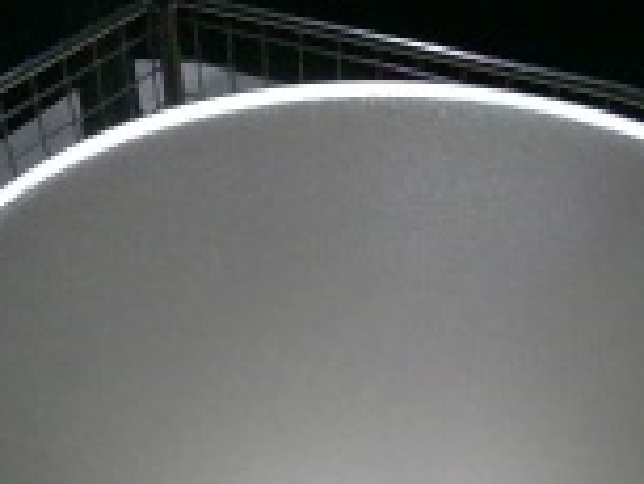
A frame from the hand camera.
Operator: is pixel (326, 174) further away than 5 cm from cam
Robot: Yes
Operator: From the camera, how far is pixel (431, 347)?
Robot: 10.5 cm
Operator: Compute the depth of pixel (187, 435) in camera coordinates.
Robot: 10.1 cm
